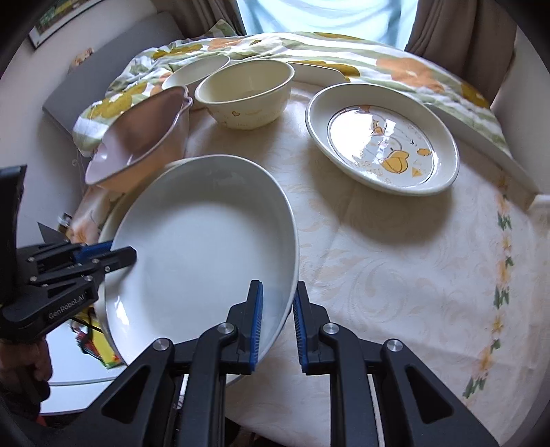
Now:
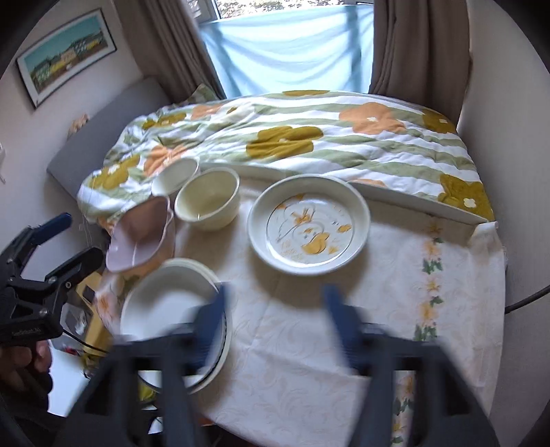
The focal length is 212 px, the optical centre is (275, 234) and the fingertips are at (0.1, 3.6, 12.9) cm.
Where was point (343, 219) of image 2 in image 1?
[421, 142]
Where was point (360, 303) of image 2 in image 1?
[450, 247]
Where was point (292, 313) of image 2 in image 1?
[372, 249]
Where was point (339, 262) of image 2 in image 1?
[429, 186]
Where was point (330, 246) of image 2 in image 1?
[412, 167]
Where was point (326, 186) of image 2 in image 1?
[398, 101]
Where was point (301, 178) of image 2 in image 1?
[370, 85]
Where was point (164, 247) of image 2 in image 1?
[171, 142]
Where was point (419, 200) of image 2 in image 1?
[494, 148]
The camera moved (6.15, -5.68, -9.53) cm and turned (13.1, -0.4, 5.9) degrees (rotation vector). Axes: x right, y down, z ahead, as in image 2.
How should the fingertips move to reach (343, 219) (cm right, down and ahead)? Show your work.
Same point in image 1: (421, 142)
Lens distortion: too large to triangulate
Depth by eye ≈ 30.3 cm
Right of the camera ≈ 10.1 cm
Down from the camera ≈ -2.2 cm
From the fingertips = (right, down, depth) - fingertips = (10.1, -2.2, 30.3) - (0.1, 3.6, 12.9) = (10.0, -5.8, 17.4) cm
Between the fingers? no
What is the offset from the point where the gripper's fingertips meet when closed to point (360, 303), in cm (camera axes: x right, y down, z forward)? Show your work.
Same point in image 1: (450, 247)
Lens distortion: too large to triangulate
Depth by eye ≈ 23.5 cm
Right of the camera ≈ 10.4 cm
Down from the camera ≈ 8.5 cm
From the fingertips = (right, down, depth) - fingertips = (10.4, 8.5, 23.5) - (0.1, 3.6, 12.9) = (10.3, 4.9, 10.6) cm
Between the fingers? no
